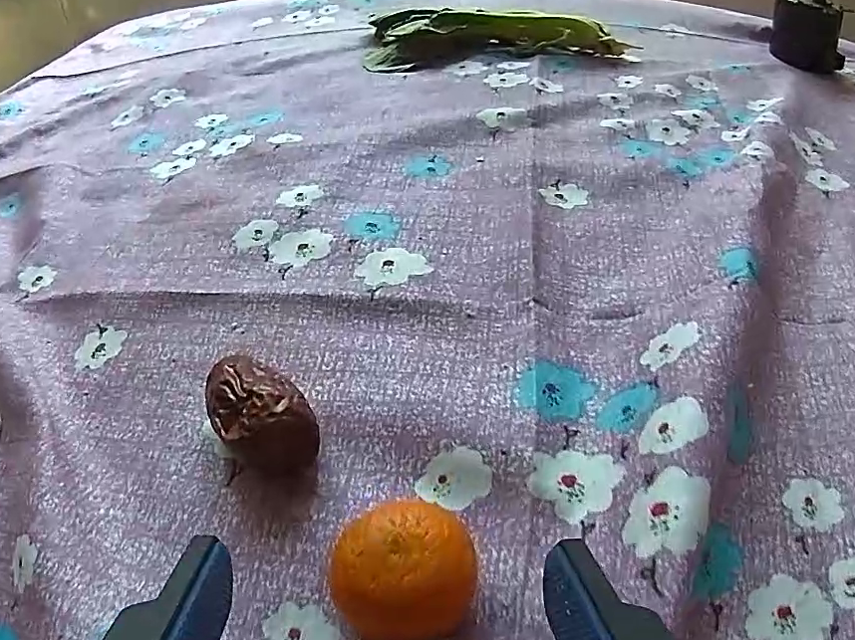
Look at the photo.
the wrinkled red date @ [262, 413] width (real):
2.6 centimetres
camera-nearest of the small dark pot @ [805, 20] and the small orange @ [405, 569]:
The small orange
